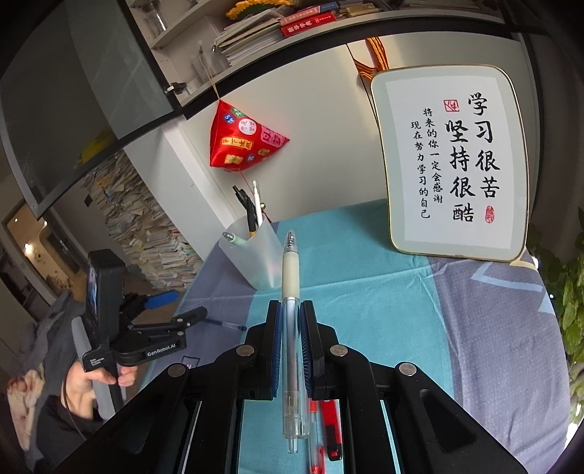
camera range to pixel (x=198, y=168) - 64.8 cm
pixel (x=152, y=185) camera distance - 67.9 cm
pixel (x=218, y=298) depth value - 36.3 cm
pixel (x=325, y=333) depth value - 9.1 cm
